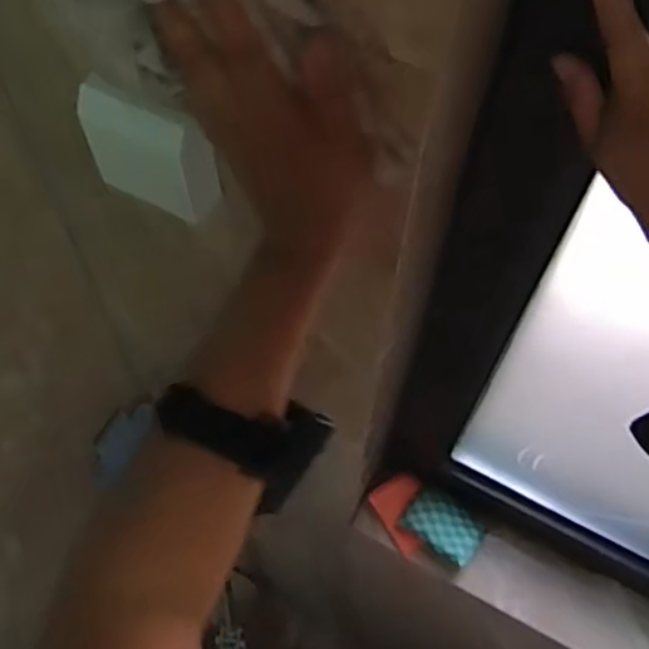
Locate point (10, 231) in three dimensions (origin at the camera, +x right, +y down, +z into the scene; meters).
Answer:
(-0.290, -0.086, 0.675)

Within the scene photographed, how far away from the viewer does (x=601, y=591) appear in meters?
1.003

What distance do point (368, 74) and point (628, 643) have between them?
35.81 inches

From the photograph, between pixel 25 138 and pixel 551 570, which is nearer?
pixel 25 138

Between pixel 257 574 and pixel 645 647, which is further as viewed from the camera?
pixel 257 574

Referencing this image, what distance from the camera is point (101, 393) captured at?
2.834ft

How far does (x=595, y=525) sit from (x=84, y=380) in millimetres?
676

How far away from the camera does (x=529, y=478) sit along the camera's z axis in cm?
99.1

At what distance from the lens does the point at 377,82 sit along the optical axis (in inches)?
14.87

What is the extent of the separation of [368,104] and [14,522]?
706mm

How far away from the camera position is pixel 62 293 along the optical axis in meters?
0.758

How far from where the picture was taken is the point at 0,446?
779 millimetres

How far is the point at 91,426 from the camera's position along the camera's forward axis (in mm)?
872

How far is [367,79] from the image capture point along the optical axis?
37.8 cm

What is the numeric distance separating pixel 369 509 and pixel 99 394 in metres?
0.430

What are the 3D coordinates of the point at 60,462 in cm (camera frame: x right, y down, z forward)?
(-31.3, 16.4, 86.7)

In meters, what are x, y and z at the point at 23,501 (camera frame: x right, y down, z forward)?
(-0.351, 0.206, 0.849)

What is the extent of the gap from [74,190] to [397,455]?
57.3 centimetres

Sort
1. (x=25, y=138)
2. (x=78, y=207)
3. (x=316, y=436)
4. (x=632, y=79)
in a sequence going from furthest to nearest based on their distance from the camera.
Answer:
(x=78, y=207) → (x=25, y=138) → (x=316, y=436) → (x=632, y=79)

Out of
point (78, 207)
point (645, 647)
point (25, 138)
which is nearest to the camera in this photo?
point (25, 138)

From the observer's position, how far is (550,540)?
1012 millimetres

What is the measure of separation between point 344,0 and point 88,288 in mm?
510

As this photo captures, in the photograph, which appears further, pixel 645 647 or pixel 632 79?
pixel 645 647
